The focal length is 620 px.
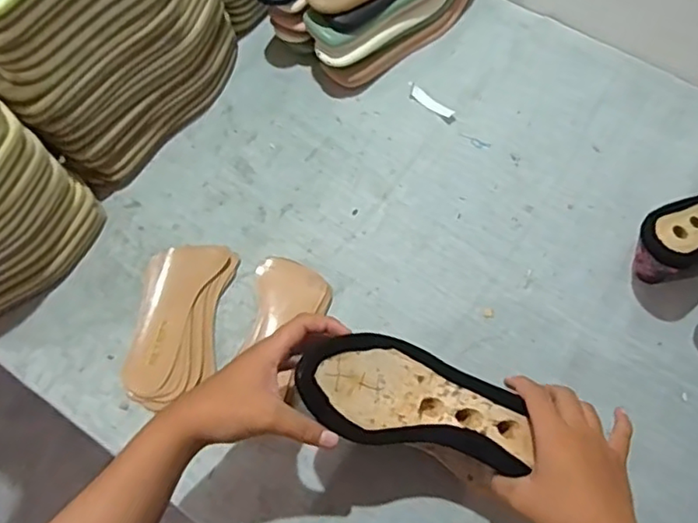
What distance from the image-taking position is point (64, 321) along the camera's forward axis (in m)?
0.643

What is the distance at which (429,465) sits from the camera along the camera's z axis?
0.542m

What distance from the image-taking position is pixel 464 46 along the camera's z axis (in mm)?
749

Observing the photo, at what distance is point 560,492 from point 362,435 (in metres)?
0.150

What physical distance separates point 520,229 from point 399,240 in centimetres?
12.9

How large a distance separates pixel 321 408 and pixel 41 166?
0.348m

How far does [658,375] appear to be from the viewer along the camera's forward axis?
0.569 meters

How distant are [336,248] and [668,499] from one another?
1.300 feet

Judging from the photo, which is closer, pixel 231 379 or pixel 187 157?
pixel 231 379

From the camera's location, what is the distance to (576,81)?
71.5cm

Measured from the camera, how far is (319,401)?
0.461 m

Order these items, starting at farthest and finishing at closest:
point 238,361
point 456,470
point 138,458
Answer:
point 456,470
point 238,361
point 138,458

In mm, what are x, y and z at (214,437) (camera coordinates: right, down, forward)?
(-92, 122, 437)

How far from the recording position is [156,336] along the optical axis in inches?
24.55

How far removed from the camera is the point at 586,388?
57.7 centimetres

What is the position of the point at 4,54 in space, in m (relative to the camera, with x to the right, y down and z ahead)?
(-0.284, -0.171, 0.543)

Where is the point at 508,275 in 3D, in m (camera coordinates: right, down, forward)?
(0.166, 0.015, 0.625)

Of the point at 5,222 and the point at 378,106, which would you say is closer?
the point at 5,222

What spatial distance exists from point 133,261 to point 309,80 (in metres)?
0.294

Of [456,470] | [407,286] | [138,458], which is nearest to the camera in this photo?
[138,458]

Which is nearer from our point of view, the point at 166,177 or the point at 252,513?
the point at 252,513

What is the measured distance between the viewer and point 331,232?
66.7cm

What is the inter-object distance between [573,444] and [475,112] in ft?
1.376
